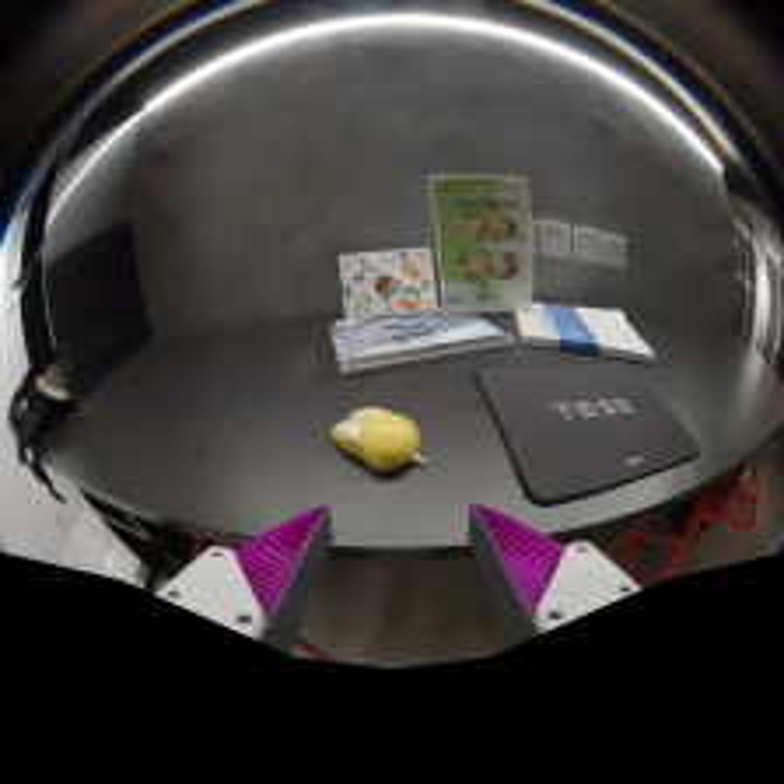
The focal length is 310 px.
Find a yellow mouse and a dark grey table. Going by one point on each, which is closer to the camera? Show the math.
Yellow mouse: at (376, 439), depth ≈ 28.0 cm
Dark grey table: at (211, 414), depth ≈ 38.6 cm
Comparison: 28.0 < 38.6
Closer to the camera: yellow mouse
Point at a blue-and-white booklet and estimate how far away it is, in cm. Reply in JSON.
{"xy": [586, 330], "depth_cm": 52.0}
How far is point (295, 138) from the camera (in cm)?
50.9
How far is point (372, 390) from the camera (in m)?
0.418
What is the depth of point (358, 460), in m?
0.304
